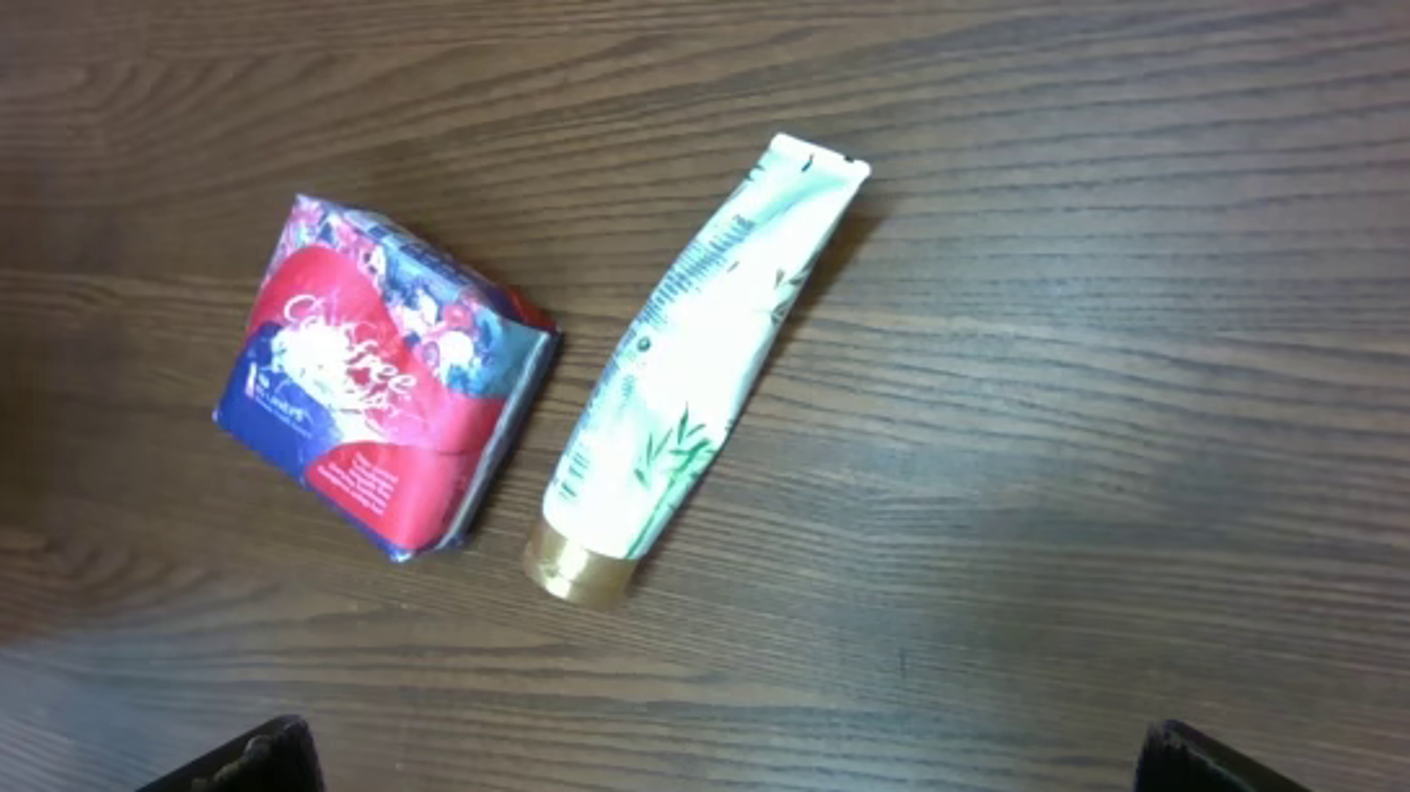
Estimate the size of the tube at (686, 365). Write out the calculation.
Real size ≈ 21.0 cm
Edges: (562, 596), (806, 142)
Apparent size = sqrt((806 - 562)^2 + (596 - 142)^2) = 515 px
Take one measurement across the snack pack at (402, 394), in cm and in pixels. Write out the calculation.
Real size ≈ 13.0 cm
Edges: (251, 317), (504, 447)
Apparent size = sqrt((504 - 251)^2 + (447 - 317)^2) = 284 px
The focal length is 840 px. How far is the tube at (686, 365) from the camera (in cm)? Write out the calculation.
Distance = focal length * real size / apparent size = 840 * 21.0 / 515 = 34.3 cm
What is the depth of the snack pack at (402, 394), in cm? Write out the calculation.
Distance = focal length * real size / apparent size = 840 * 13.0 / 284 = 38.5 cm
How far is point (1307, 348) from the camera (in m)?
0.301
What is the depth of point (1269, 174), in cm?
30.4
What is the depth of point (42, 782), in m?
0.521
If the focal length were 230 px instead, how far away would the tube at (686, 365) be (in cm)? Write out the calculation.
Distance = focal length * real size / apparent size = 230 * 21.0 / 515 = 9.4 cm
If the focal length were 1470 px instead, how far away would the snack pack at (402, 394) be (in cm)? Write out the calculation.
Distance = focal length * real size / apparent size = 1470 * 13.0 / 284 = 67.3 cm
